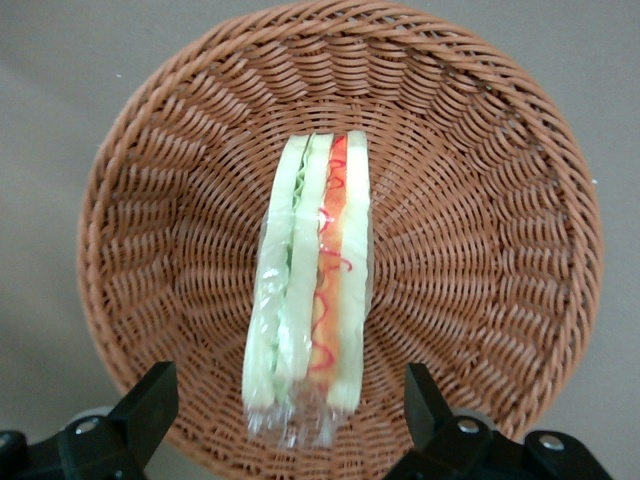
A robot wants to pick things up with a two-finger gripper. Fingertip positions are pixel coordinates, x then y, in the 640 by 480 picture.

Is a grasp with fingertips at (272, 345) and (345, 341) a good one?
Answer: No

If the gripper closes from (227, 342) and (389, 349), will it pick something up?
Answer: Yes

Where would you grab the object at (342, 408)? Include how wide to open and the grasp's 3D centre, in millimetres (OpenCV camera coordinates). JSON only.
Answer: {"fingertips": [[241, 344], [377, 342]], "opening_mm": 62, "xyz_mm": [-6, 44, 174]}

